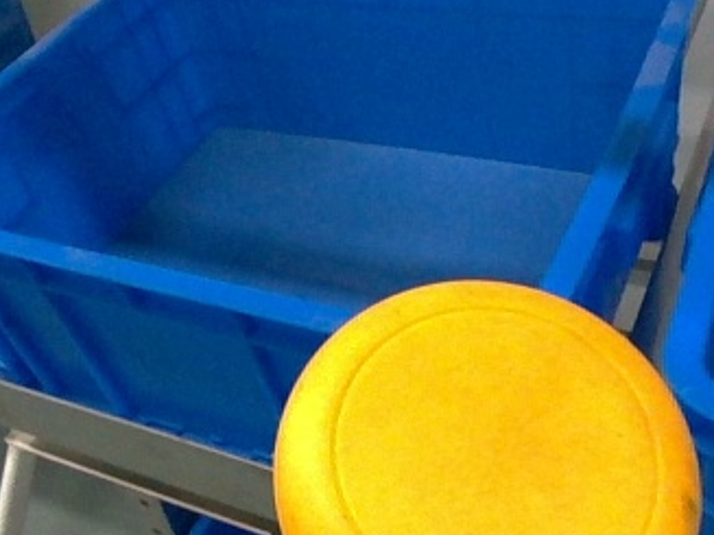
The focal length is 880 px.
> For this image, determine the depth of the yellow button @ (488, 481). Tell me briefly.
Around 7.0 cm.
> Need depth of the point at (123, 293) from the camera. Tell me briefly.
I'd estimate 44.6 cm.
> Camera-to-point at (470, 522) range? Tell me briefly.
About 6.8 cm from the camera.
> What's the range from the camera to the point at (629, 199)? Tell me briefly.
Approximately 43.9 cm.
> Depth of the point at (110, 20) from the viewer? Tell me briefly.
65.9 cm, roughly.
